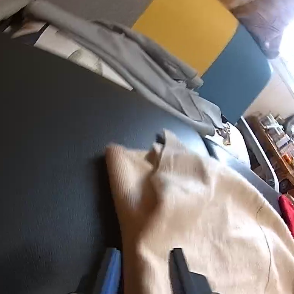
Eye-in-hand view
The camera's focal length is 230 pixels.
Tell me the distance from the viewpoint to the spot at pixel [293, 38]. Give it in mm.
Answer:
1289
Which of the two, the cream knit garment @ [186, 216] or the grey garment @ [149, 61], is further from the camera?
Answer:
grey garment
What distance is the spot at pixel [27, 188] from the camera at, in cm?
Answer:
18.3
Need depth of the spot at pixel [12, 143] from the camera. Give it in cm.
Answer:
20.2
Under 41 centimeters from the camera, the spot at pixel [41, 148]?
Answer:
Yes.
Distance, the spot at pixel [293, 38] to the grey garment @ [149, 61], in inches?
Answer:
48.7
